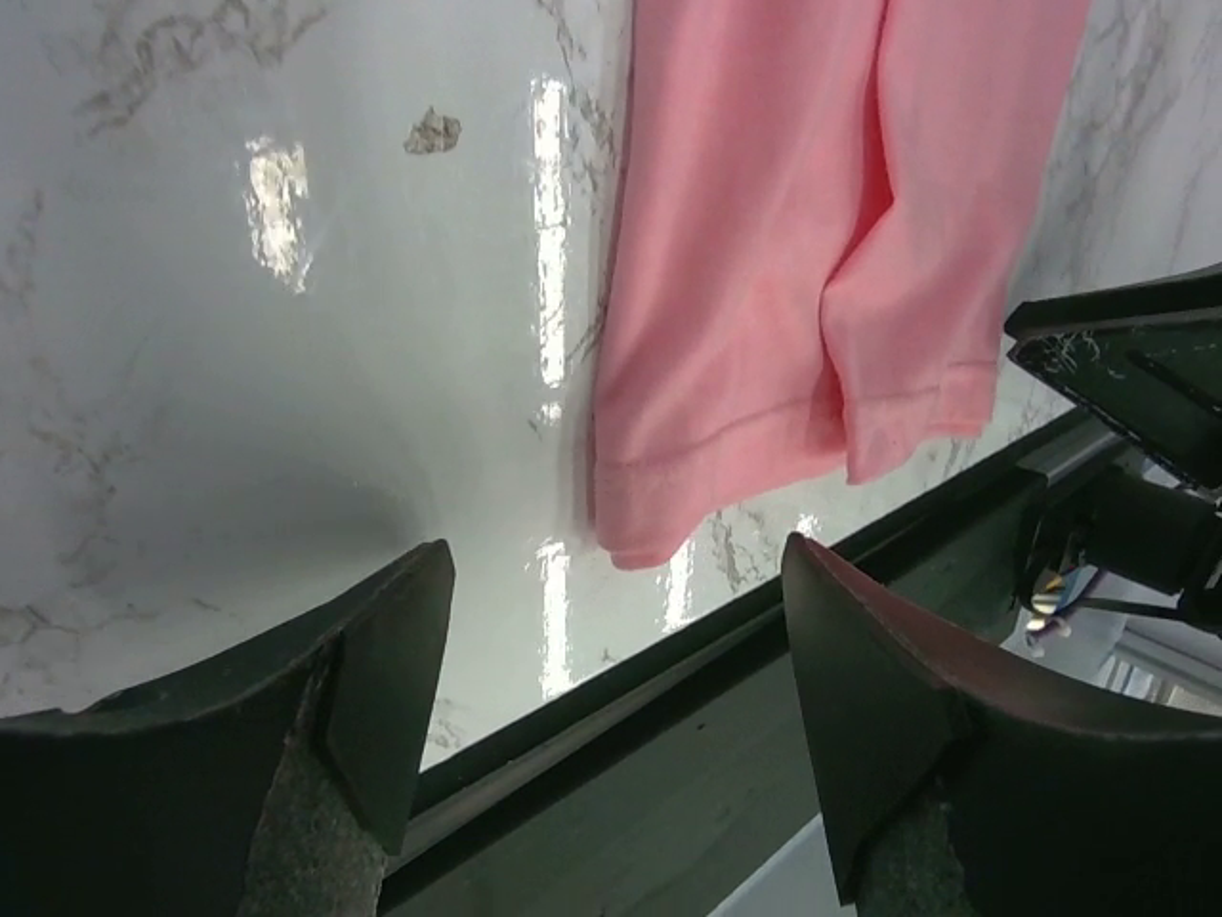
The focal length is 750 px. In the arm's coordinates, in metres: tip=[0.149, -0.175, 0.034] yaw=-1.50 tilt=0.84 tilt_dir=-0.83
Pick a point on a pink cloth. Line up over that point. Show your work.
Pink cloth: pixel (837, 153)
Spot straight below the gripper: (529, 506)
Gap right in the image ≈ 0.094 m
Gap up in the image ≈ 0.074 m
Image right, in the arm's axes = (cos(yaw), sin(yaw)) = (cos(-1.50), sin(-1.50)) = (0.071, -0.997)
Image up, in the arm's axes = (-sin(yaw), cos(yaw)) = (0.997, 0.071)
Move = gap right × image right + gap up × image up = 0.094 × (0.071, -0.997) + 0.074 × (0.997, 0.071) = (0.080, -0.088) m
Goal = tip + move = (0.149, -0.175) + (0.080, -0.088) = (0.229, -0.263) m
Distance to move = √(0.080² + (-0.088)²) = 0.119 m
Already lined up (within 0.02 m)? 0.119 ≥ 0.02, so no
